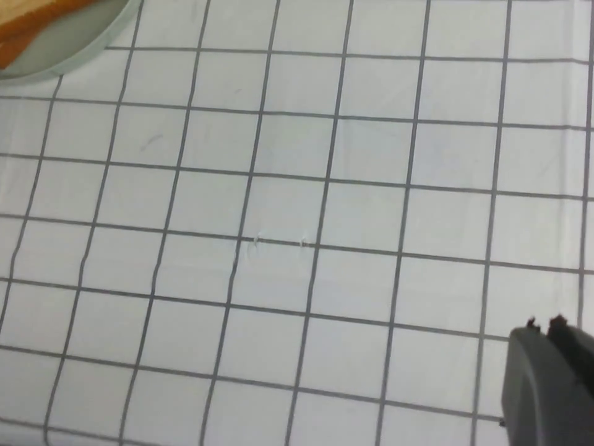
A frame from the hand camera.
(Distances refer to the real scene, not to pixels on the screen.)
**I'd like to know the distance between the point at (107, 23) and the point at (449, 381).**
319 mm

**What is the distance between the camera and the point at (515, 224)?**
293 mm

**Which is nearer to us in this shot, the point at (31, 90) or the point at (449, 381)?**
the point at (449, 381)

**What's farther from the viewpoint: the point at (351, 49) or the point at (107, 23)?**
the point at (107, 23)

